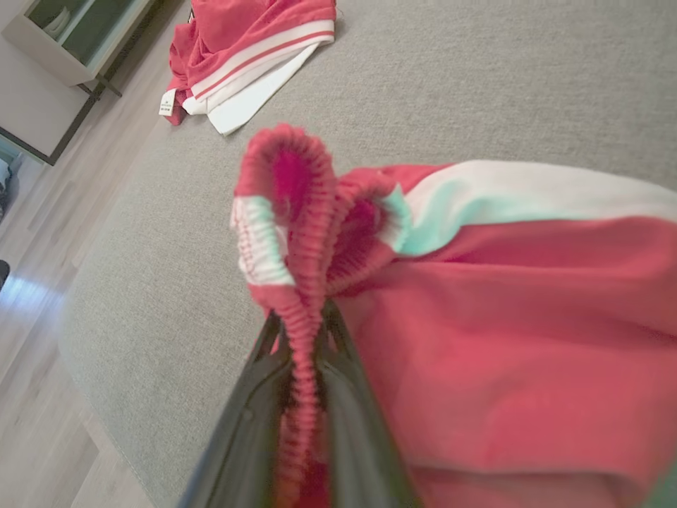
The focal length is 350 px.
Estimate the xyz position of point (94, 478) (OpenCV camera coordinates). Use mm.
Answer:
(-555, 512, 686)

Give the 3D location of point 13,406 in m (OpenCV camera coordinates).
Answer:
(-1.060, 0.496, 0.966)

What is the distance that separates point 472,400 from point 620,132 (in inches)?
5.22

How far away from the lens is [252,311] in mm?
216

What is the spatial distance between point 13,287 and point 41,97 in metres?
1.029

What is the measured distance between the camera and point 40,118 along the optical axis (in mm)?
1708

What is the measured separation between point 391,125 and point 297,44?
154 mm

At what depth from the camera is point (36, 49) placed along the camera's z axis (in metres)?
1.531

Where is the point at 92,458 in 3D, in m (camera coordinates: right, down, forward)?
(-0.580, 0.481, 0.714)

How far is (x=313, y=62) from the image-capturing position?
31.0 cm

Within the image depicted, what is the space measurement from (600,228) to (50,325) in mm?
1454

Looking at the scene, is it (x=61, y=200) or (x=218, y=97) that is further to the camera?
(x=61, y=200)

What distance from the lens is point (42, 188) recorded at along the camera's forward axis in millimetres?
1747

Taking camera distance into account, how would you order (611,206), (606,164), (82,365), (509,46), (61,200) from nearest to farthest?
(611,206)
(606,164)
(509,46)
(82,365)
(61,200)

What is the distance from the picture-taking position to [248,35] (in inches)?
12.50

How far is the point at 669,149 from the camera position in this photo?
14.8 cm

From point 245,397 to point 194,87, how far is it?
14.92 inches

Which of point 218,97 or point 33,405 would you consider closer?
point 218,97

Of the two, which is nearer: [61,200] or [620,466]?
[620,466]

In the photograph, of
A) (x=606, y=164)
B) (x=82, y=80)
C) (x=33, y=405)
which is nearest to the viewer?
(x=606, y=164)

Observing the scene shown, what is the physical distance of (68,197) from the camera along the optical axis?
1496mm

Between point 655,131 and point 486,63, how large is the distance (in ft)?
0.317

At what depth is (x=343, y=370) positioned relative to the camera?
0.076m
